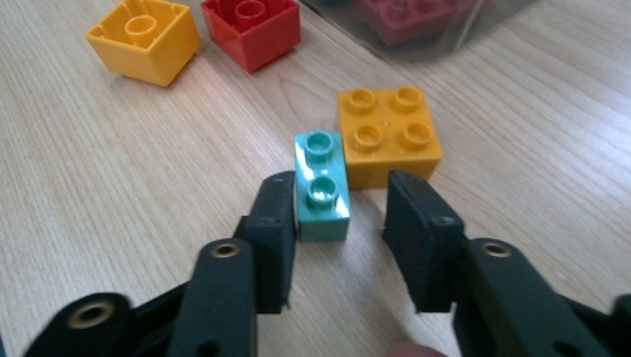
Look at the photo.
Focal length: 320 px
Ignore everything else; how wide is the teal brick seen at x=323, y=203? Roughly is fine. Close to 14 mm.
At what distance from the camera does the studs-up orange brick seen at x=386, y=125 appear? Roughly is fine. It's 113 mm away.
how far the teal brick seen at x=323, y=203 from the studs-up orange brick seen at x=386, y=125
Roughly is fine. Around 45 mm.
